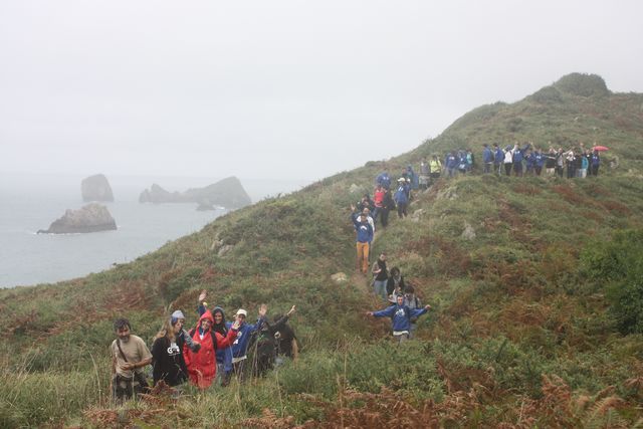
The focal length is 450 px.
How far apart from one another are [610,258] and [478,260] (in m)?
3.69

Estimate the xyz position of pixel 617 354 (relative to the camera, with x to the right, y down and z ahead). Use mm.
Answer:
(4820, 2275, 7293)

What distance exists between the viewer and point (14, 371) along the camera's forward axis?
8375 millimetres

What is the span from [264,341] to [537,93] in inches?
1858

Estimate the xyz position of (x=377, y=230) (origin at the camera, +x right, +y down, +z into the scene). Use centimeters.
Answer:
(249, 72, 1995)

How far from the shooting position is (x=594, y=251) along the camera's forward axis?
36.4ft

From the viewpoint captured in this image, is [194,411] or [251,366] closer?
[194,411]

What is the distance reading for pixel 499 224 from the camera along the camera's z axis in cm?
1638

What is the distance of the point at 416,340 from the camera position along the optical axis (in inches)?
351

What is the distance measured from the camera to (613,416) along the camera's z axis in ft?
13.3

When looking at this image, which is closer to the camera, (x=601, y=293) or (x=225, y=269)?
(x=601, y=293)

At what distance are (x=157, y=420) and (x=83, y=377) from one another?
3.93 metres

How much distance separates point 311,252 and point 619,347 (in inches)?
462

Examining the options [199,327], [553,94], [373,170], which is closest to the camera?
[199,327]

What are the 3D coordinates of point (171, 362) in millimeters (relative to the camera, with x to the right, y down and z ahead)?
(-2304, 2265, 6867)

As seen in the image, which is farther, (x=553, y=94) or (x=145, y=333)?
(x=553, y=94)

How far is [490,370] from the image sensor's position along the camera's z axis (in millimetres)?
6402

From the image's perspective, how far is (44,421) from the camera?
567 centimetres

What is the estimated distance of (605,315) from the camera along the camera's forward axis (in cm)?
880

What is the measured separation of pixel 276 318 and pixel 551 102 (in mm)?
43288

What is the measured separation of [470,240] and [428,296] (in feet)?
13.9

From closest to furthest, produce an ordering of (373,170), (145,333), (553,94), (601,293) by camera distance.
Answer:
(601,293), (145,333), (373,170), (553,94)

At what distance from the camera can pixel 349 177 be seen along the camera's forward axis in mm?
32906
